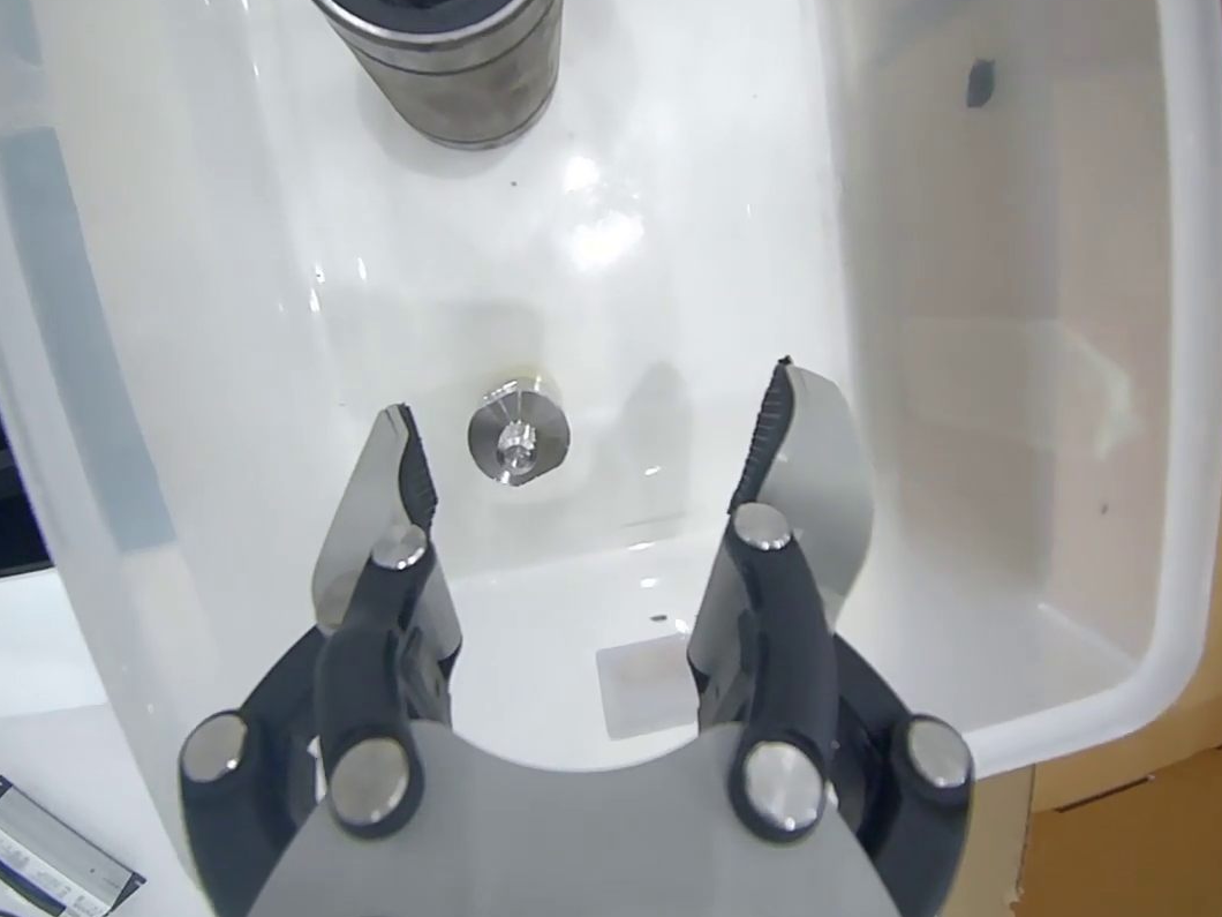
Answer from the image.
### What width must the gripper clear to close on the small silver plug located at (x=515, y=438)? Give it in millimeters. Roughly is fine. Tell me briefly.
Somewhere near 25 mm.

